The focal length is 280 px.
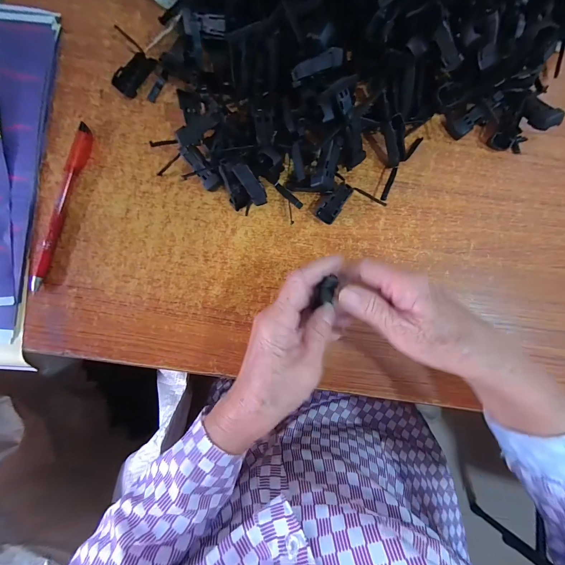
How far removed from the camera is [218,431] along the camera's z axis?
0.215 m

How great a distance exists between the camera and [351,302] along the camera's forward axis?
0.220 metres

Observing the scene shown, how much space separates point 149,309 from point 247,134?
0.200m

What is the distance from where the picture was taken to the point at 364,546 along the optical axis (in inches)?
7.30

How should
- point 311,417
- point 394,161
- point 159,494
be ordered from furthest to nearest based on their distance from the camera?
point 311,417
point 394,161
point 159,494

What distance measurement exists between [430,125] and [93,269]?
39.0 centimetres

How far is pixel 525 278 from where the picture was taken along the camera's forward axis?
299mm

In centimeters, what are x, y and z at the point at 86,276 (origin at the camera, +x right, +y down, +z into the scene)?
(-20.1, -0.6, 28.7)

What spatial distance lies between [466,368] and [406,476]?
0.197 metres

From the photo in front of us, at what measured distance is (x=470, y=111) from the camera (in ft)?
0.946

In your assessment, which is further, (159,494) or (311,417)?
(311,417)

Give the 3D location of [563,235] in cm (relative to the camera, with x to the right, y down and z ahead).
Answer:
(30.1, -5.0, 30.1)

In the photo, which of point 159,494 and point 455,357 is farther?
point 159,494

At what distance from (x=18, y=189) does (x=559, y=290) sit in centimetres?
57.2

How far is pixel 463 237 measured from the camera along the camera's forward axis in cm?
29.9

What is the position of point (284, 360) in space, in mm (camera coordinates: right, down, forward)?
(1, 58, 208)

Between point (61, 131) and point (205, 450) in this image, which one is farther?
point (61, 131)

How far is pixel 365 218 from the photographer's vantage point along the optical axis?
30.0 centimetres

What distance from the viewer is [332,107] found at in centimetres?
25.8

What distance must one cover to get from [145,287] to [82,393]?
1.808 feet

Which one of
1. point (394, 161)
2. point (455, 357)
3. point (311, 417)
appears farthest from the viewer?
point (311, 417)

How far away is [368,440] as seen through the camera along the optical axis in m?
0.330

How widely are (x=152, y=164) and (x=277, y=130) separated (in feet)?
0.451
